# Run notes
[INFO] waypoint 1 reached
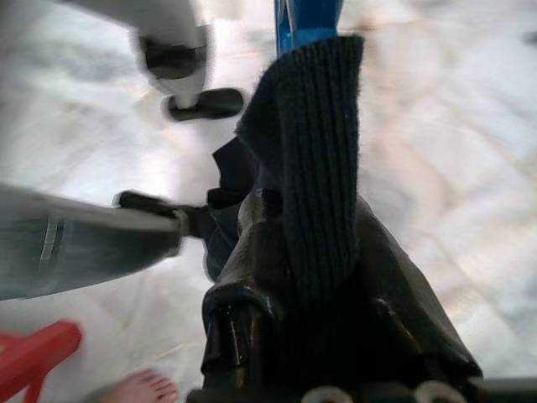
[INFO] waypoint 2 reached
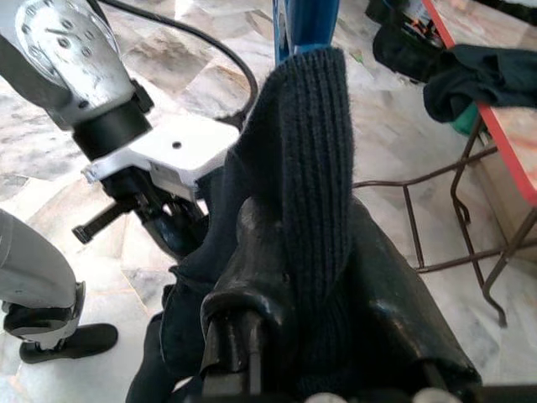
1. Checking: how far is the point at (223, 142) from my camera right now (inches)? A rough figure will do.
7
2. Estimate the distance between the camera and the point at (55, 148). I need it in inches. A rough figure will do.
40
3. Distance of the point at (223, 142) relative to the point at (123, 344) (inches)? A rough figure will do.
31
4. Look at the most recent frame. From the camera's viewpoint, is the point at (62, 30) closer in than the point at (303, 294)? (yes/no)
no
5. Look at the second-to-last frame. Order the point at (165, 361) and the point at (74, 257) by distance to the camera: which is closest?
point at (74, 257)
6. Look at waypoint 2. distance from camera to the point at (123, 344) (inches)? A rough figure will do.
32
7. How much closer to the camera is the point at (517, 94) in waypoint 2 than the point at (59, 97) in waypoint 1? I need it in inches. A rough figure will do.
10
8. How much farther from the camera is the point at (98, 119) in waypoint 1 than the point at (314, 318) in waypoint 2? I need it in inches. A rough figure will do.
29
